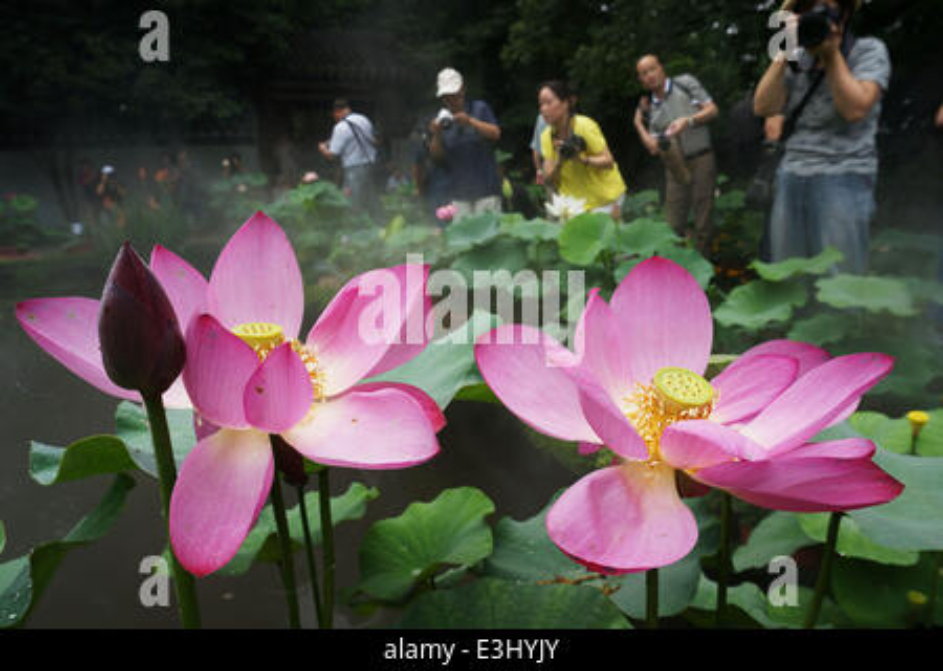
Point <803, 399> or the lotus bud, which one's closer?
A: point <803, 399>
B: the lotus bud
B

What is the depth value of the pink petal @ <805, 483>?
A: 9.8 inches
B: 4.8 inches
C: 19.8 inches
D: 40.0 inches
C

Quick one: depth of the plant stalk @ <166, 491>?
A: 31.0 inches
B: 13.5 inches
C: 20.5 inches
C

